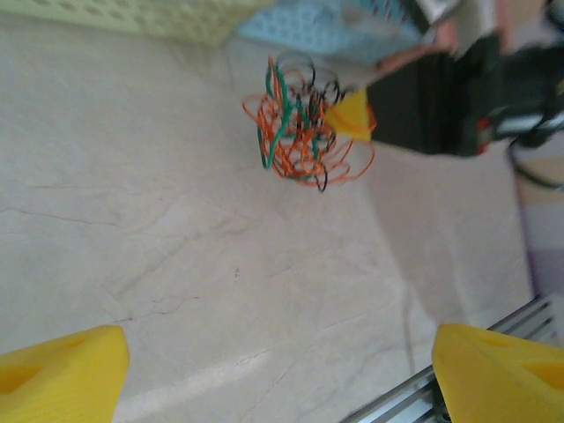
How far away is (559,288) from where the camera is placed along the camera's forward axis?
2.137 ft

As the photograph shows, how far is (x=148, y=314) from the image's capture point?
24.9 centimetres

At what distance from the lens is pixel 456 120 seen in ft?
0.678

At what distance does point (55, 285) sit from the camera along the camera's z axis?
219 millimetres

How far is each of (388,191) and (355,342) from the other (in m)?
0.179

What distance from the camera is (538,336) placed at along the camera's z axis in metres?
0.620

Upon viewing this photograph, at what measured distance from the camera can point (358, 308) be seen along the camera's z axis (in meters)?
0.368

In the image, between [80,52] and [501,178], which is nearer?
[80,52]

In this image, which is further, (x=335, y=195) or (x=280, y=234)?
(x=335, y=195)

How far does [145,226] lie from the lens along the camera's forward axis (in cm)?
25.5

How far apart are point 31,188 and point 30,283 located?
0.195 ft

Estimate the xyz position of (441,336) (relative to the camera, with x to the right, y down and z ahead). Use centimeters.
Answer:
(4.3, 3.2, 9.0)

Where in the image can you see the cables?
[300,132]

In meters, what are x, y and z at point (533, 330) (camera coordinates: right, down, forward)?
(0.459, 0.210, 0.613)

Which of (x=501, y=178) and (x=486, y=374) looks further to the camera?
(x=501, y=178)

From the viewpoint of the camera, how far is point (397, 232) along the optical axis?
1.380 feet

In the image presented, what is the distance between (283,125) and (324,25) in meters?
0.142

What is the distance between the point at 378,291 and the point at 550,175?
50.4 centimetres
